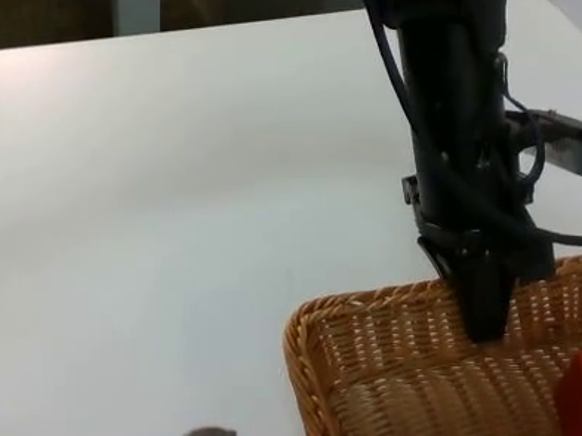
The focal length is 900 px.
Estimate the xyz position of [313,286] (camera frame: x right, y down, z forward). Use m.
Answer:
(0.016, 0.051, 0.661)

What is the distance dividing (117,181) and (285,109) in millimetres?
176

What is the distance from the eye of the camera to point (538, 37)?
3.096 ft

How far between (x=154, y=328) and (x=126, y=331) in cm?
1.9

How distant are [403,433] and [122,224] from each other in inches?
10.31

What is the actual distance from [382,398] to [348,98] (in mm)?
332

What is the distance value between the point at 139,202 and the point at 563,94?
0.432m

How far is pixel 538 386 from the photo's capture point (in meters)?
0.610

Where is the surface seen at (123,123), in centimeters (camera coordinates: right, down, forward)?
(-14.1, -7.9, 76.1)

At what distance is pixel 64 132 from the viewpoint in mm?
742

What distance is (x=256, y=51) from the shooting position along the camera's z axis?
0.862m

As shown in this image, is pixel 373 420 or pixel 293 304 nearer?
pixel 373 420

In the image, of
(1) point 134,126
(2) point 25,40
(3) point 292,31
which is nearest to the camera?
(1) point 134,126

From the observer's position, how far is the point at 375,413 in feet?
1.898

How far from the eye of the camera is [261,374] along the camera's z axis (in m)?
0.598

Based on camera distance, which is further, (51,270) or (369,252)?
(369,252)

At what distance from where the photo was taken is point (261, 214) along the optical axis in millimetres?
706

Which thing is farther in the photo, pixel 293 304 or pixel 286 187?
pixel 286 187

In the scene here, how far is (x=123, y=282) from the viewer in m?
0.638

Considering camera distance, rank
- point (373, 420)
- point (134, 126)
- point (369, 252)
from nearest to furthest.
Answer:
point (373, 420)
point (369, 252)
point (134, 126)

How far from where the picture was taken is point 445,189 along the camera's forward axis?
527 mm

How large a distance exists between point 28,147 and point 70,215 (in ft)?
0.278

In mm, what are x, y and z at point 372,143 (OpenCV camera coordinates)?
(71, -65, 789)
